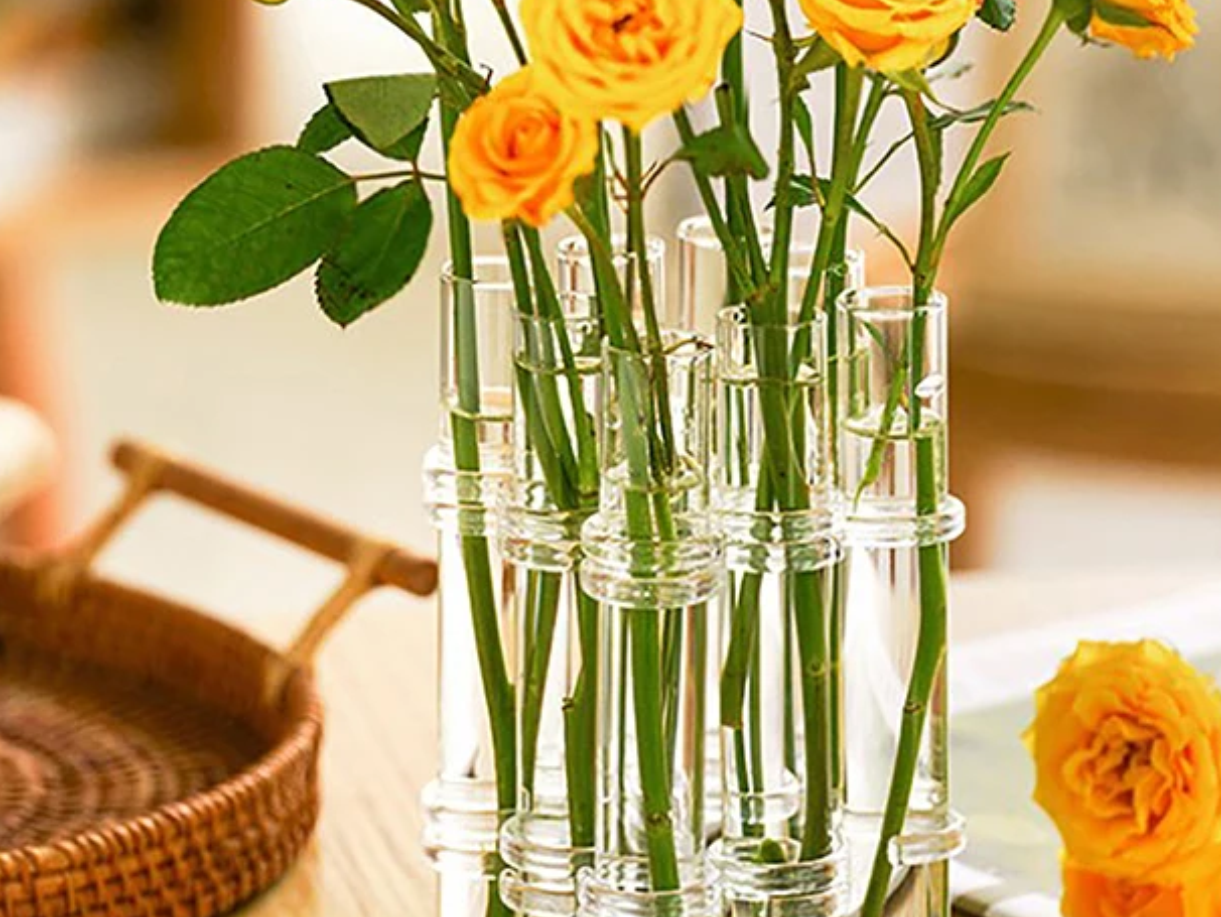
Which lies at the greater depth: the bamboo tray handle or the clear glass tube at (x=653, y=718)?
The bamboo tray handle
